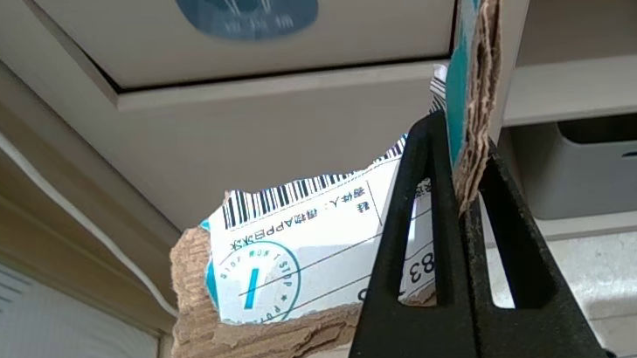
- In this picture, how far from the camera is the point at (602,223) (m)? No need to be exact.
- It's roughly 0.94 metres from the lens.
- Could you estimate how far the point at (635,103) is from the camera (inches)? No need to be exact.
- Somewhere near 23 inches.
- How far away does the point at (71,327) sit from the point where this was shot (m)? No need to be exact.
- It's 0.69 metres away.
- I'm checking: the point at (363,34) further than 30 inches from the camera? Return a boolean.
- False
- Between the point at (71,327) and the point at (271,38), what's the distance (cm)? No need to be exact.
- 43 centimetres or so.
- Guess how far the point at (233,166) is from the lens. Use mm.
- Somewhere near 633 millimetres.
